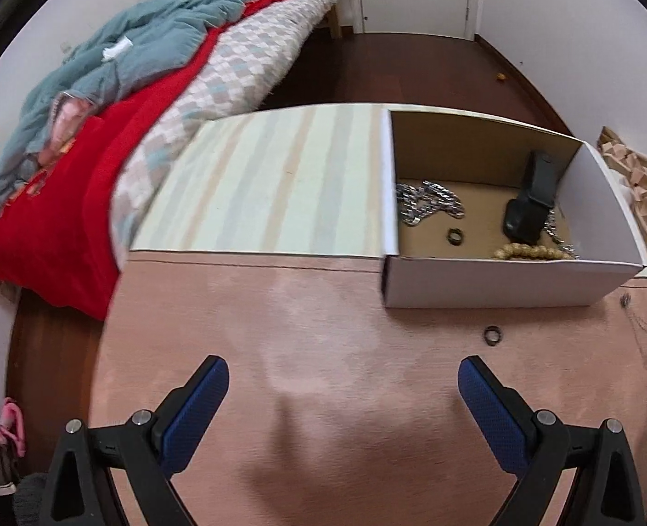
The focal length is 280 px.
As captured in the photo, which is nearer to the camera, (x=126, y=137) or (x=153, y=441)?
(x=153, y=441)

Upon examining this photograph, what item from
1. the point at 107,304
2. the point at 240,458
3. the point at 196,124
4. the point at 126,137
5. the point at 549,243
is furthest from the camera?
the point at 107,304

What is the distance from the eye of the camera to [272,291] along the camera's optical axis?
0.656 feet

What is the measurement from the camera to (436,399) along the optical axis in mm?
147

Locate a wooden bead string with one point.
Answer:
(533,253)

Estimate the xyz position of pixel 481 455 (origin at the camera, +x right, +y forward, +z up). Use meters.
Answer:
(0.096, 0.123, -0.118)

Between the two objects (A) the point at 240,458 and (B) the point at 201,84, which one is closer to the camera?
(A) the point at 240,458

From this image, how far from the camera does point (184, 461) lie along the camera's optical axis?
63 millimetres

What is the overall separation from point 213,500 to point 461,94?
4.939 ft

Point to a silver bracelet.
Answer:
(425, 203)

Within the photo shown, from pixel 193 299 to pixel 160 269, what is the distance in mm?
55

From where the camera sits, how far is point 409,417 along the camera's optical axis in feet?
0.477

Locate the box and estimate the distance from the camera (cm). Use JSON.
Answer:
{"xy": [501, 285], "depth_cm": 13.2}

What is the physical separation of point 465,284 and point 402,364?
0.209 ft

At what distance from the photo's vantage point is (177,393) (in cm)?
7.8

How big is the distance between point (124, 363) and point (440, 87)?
147.9 cm

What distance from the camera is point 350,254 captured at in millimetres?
204

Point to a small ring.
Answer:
(455, 237)

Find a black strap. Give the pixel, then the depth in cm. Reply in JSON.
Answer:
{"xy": [531, 198], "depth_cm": 15.4}

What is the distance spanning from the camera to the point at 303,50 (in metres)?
1.519

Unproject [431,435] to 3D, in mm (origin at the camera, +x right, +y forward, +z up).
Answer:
(64, 137, -103)

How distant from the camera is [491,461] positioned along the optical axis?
0.392 feet
